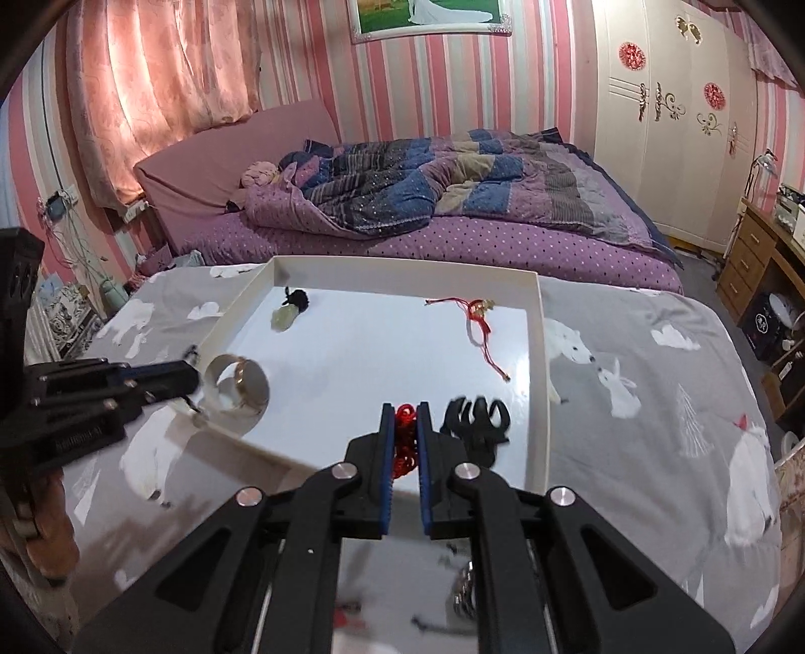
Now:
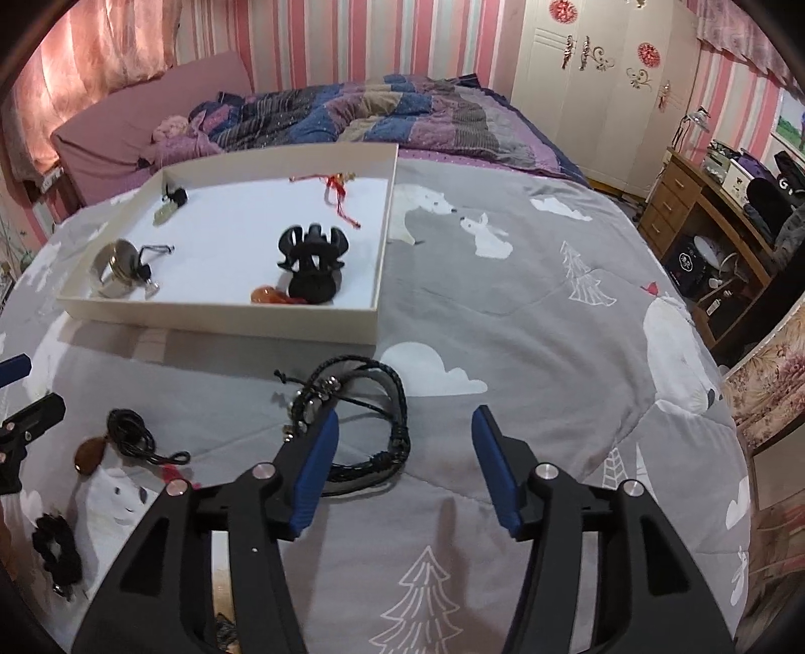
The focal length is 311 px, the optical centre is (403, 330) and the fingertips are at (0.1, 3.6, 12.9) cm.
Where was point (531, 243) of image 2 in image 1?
[654, 392]
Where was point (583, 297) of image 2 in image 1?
[689, 449]
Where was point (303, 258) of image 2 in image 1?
[473, 437]
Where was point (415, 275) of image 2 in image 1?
[562, 442]
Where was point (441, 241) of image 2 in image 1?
[582, 399]
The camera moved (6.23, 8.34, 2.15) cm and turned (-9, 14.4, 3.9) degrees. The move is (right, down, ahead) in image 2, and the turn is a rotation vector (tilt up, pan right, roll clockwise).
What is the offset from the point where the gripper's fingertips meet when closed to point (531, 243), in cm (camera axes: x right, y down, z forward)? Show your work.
Match in image 1: (654, 392)
Lens distortion: too large to triangulate
Depth ≈ 25.2 cm
Right of the camera ≈ 11.4 cm
Down from the camera ≈ -7.8 cm
Offset = (right, down, depth) − fingertips = (11.4, -7.8, 25.2) − (0.1, 3.6, 12.9) = (11.3, -11.4, 12.3) cm
Would closing now pinch that exact spot? no
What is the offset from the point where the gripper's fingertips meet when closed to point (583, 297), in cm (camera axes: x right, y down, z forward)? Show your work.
Match in image 1: (689, 449)
Lens distortion: too large to triangulate
Depth ≈ 21.8 cm
Right of the camera ≈ 14.5 cm
Down from the camera ≈ -2.7 cm
Offset = (right, down, depth) − fingertips = (14.5, -2.7, 21.8) − (0.1, 3.6, 12.9) = (14.4, -6.3, 8.9) cm
Would closing now pinch that exact spot? no
